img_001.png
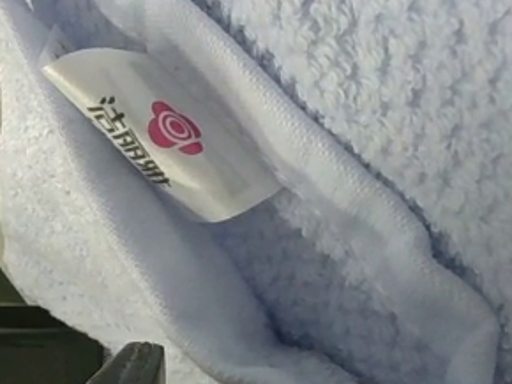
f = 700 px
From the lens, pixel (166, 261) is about 114 millimeters away.
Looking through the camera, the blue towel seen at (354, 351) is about 110 millimeters away.
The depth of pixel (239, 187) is 104 millimeters.
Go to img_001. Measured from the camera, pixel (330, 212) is 100 millimeters away.
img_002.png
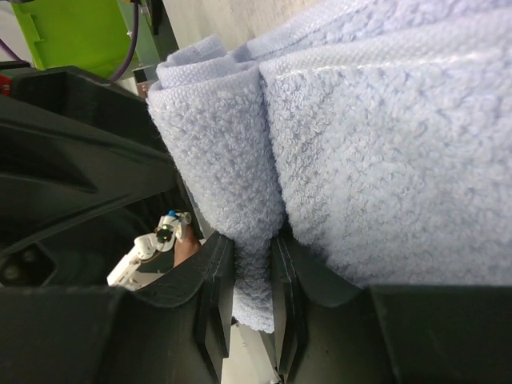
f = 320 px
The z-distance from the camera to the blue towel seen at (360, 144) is 83 millimeters.
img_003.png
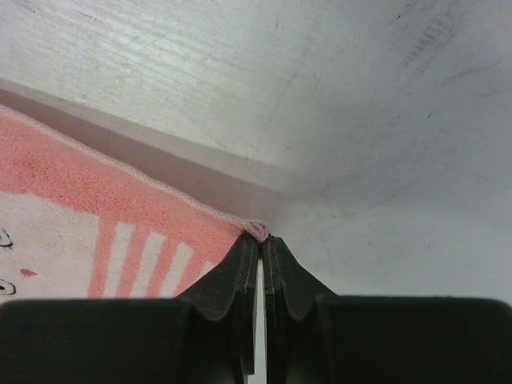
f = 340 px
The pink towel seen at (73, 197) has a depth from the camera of 171 millimeters.
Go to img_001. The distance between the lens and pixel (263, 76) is 100 millimeters.
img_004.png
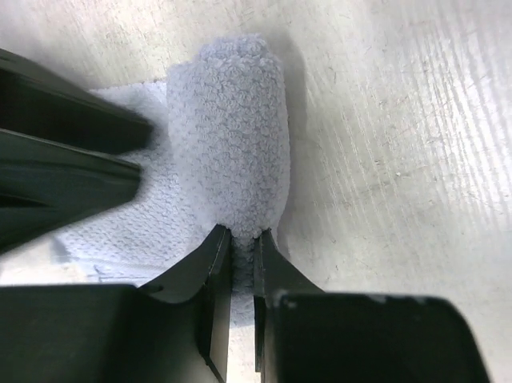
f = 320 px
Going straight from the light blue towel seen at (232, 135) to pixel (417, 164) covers 82 millimeters.
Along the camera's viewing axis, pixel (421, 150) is 136 millimeters out.
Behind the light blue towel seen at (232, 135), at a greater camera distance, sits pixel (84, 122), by 25 millimeters.
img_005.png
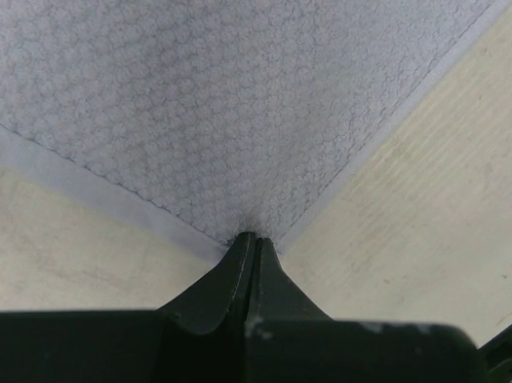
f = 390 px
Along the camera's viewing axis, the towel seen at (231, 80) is 117 millimeters out.
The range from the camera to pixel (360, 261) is 167 millimeters.
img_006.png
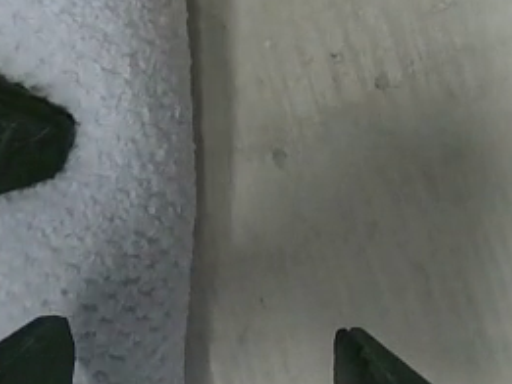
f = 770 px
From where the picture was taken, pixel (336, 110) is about 169 millimeters away.
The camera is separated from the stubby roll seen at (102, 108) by 153 millimeters.
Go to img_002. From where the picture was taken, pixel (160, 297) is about 68 millimeters away.
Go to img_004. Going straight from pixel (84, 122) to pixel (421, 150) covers 157 millimeters.
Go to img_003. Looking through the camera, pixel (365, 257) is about 193 millimeters away.
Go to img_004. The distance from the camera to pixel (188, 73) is 129 millimeters.
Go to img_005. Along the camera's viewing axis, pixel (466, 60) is 125 millimeters out.
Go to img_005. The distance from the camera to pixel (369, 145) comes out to 137 millimeters.
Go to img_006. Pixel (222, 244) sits 184 millimeters from the camera.
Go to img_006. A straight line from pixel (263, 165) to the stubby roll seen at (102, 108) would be 41 millimeters long.
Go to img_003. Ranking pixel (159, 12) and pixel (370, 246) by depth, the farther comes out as pixel (370, 246).
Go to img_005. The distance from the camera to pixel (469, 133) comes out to 140 millimeters.
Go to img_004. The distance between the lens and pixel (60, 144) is 120 millimeters.
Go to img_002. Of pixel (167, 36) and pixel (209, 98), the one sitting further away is pixel (167, 36).
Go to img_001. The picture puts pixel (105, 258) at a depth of 160 millimeters.
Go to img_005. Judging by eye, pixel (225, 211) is 142 millimeters from the camera.
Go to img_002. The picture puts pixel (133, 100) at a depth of 179 millimeters.
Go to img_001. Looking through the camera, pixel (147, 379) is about 116 millimeters away.
